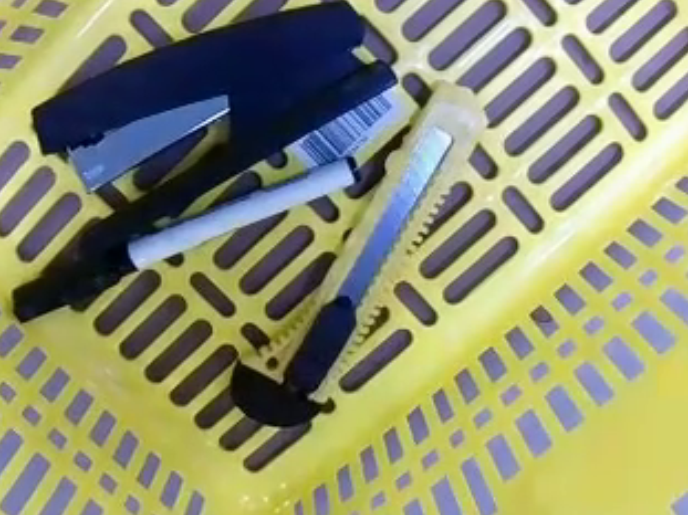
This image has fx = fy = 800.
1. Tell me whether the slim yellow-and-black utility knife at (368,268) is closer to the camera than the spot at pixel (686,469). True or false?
False.
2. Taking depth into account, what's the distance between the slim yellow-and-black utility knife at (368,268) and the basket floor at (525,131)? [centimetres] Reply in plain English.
Best guess: 7.6 centimetres.
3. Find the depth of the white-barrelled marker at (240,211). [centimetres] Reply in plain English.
27.4 centimetres.
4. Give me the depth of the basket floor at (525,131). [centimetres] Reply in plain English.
28.4 centimetres, roughly.
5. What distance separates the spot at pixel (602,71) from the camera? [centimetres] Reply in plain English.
Roughly 28.0 centimetres.
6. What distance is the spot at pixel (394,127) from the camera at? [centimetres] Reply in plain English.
Somewhere near 28.3 centimetres.
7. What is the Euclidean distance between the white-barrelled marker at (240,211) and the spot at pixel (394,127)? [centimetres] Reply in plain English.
Roughly 6.2 centimetres in a straight line.
